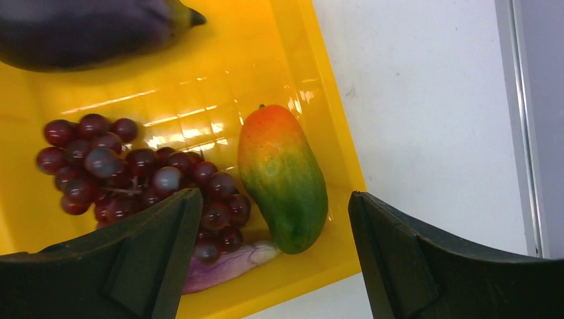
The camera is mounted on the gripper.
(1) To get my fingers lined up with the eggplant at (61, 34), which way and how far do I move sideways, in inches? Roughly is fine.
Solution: Maybe 6 in to the left.
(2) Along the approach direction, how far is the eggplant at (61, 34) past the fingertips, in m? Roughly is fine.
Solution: 0.10 m in the pointing direction.
